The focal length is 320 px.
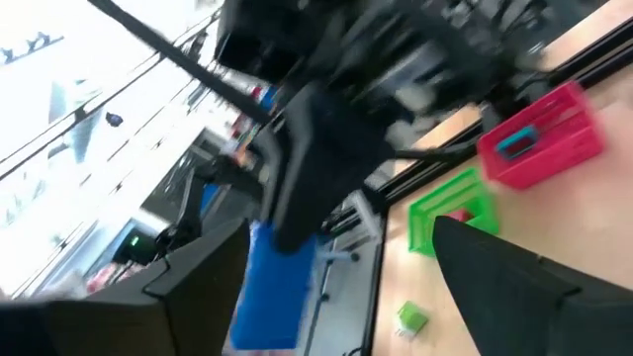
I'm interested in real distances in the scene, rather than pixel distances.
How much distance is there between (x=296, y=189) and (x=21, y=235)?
4.112 metres

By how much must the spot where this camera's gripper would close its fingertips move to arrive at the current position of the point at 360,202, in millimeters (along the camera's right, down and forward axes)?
(100, 46, 681)

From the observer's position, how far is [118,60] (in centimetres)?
319.5

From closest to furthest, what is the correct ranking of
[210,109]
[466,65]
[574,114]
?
1. [466,65]
2. [574,114]
3. [210,109]

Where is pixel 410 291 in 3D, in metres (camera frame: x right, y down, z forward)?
(0.173, 0.209, 0.580)

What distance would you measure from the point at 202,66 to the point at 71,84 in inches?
119.49

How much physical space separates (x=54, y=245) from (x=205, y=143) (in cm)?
206.3

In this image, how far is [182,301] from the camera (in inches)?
2.52

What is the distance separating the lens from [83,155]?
3.561 meters

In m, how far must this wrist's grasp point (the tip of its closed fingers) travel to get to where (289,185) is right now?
0.051

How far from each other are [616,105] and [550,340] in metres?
0.559

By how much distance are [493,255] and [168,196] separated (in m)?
4.538

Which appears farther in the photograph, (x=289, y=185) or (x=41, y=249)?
(x=41, y=249)

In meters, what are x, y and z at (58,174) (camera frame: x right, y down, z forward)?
(-2.718, -0.014, 3.377)

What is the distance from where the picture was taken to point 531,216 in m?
0.462

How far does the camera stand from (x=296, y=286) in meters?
0.152

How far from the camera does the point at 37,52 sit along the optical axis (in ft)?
8.860

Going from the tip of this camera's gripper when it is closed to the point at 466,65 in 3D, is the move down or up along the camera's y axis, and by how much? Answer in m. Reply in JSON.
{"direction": "up", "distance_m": 0.063}

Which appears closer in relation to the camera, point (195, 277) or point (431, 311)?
point (195, 277)

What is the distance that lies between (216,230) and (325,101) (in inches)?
3.42

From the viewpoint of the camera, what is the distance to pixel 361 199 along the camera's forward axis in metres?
0.794

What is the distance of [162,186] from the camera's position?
4.136 meters

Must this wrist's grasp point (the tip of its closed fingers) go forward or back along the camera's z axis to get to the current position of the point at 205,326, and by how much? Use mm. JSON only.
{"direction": "back", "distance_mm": 35}

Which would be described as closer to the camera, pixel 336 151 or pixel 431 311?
pixel 336 151

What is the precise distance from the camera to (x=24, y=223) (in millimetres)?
3101

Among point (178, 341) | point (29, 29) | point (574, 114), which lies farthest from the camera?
point (29, 29)

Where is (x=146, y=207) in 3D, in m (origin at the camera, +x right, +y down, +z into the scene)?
(-2.104, 0.391, 3.999)
